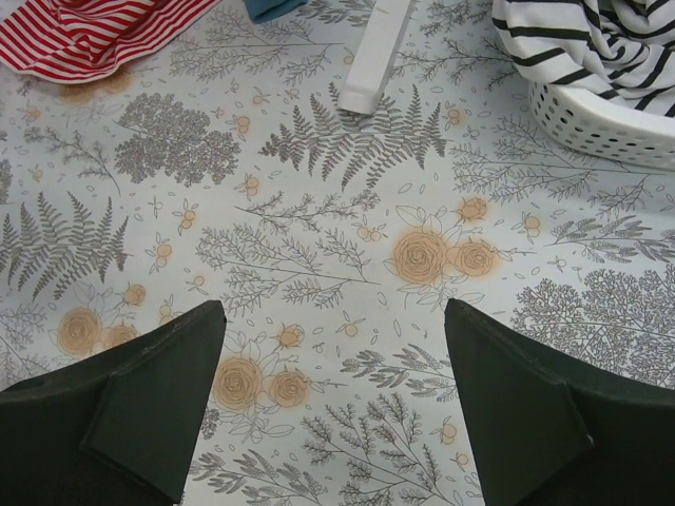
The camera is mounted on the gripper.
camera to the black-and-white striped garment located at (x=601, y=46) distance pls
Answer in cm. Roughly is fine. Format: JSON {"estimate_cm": 26}
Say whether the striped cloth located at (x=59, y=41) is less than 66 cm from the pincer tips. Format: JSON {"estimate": true}
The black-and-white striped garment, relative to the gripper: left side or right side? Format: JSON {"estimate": "right"}
